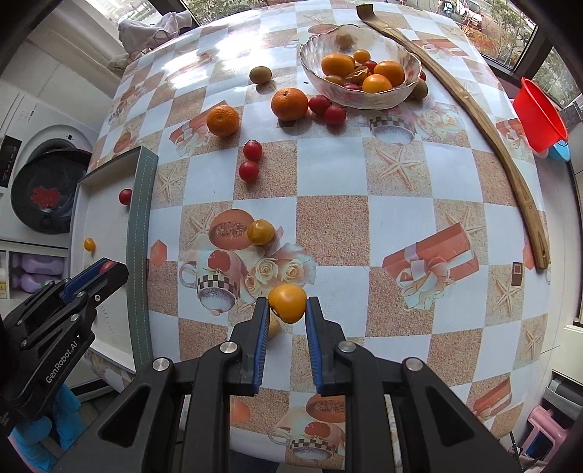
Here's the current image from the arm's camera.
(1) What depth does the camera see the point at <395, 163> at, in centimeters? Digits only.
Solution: 18.9
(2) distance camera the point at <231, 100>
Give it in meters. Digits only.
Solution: 0.241
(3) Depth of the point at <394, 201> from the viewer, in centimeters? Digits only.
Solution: 18.7
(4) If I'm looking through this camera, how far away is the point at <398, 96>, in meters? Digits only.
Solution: 0.156
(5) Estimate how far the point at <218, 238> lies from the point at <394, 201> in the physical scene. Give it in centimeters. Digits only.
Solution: 17.8
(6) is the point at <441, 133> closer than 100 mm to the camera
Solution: nope
